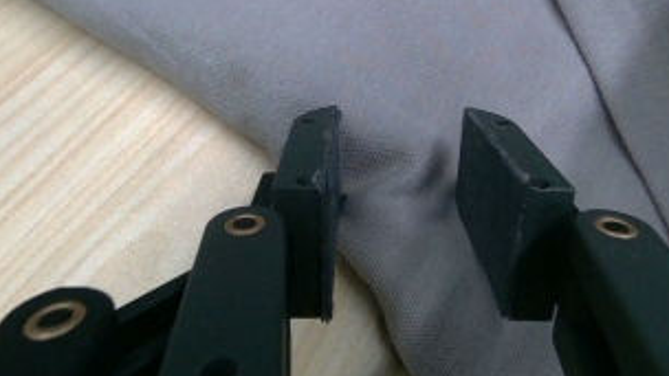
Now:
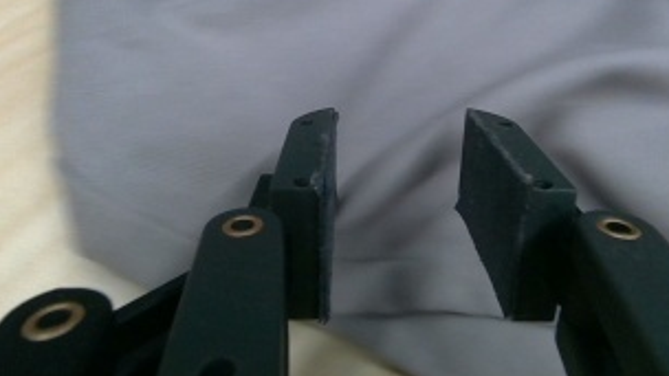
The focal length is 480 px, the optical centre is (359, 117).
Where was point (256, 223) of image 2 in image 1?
on the gripper
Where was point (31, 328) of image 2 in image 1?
on the gripper
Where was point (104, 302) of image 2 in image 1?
on the gripper
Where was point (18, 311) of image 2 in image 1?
on the gripper
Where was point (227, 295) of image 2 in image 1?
on the gripper
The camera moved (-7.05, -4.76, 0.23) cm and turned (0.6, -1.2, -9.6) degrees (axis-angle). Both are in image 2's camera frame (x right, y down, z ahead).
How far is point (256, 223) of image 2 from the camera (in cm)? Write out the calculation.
Match in image 1: it moves with the camera, so can't triangulate
Depth ~ 7.0 cm
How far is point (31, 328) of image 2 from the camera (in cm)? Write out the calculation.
Match in image 1: it moves with the camera, so can't triangulate
Depth ~ 5.5 cm
